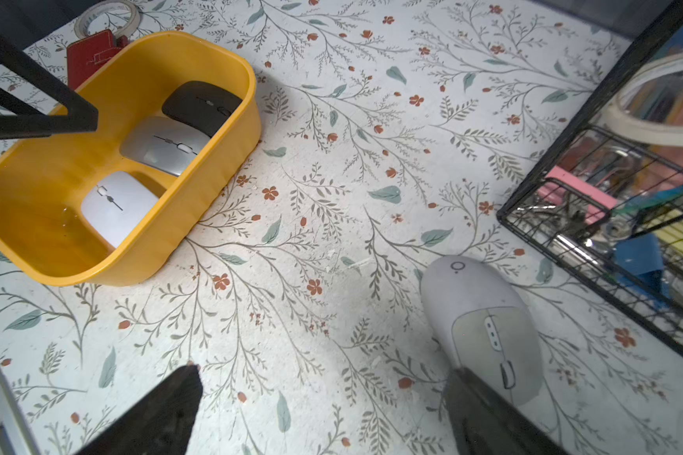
<question>Quick one: the white scroll-wheel mouse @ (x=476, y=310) relative to the gripper fingertips, in cm, axes x right, y forward, z up?</question>
<answer>(10.8, 9.4, -0.3)</answer>
